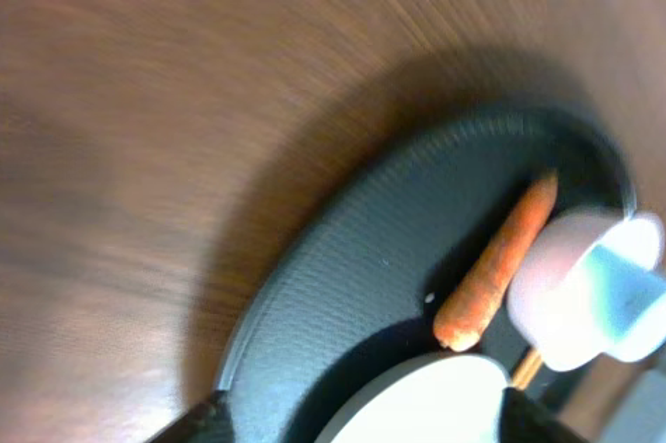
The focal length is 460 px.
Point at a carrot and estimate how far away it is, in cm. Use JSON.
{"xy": [471, 306], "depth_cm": 28.2}
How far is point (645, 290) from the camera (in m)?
0.276
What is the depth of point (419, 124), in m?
0.240
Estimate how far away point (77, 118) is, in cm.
15.9
